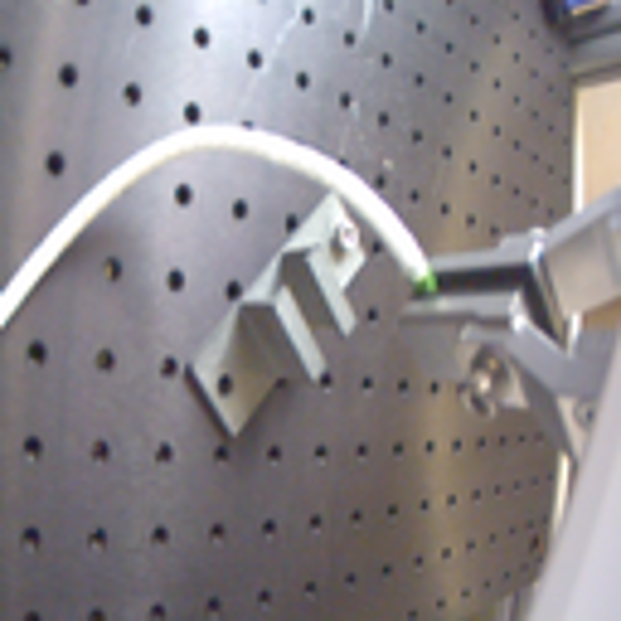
the fixture at (288, 322) z-depth	18 cm
true distance point (502, 99) to the fixture at (288, 322)	21 cm
point (70, 31) depth from viewpoint	16 cm
point (191, 570) depth value	19 cm
